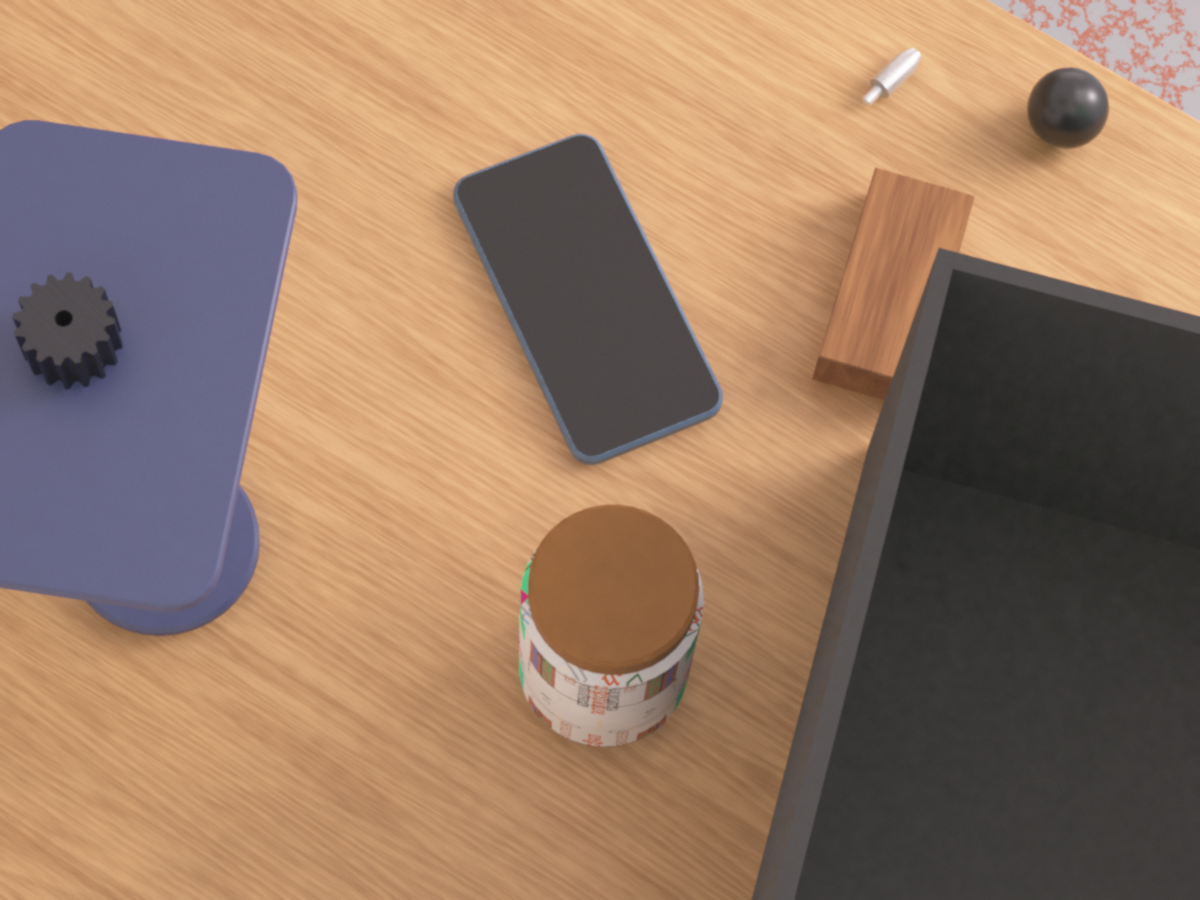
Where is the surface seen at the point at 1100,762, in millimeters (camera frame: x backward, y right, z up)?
(-1219, 226, -141)

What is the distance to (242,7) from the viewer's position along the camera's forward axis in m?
1.347

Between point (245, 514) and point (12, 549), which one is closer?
point (12, 549)

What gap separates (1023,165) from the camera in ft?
4.365

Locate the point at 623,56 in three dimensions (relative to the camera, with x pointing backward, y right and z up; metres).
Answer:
(-1.345, 0.012, 0.196)

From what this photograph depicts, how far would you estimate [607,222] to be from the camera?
4.272 feet

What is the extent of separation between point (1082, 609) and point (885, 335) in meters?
0.156

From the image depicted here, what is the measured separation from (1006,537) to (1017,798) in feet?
0.407

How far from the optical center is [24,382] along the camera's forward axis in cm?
102.9

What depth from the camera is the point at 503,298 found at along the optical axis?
1.286 m

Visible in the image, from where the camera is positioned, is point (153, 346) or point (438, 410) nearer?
point (153, 346)

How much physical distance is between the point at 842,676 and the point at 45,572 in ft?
0.980

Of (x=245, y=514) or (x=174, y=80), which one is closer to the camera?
(x=245, y=514)

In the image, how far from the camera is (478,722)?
4.000ft

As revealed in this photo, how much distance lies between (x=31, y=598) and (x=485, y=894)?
9.80 inches

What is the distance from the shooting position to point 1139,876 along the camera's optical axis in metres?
1.201

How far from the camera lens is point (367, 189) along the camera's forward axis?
4.308ft
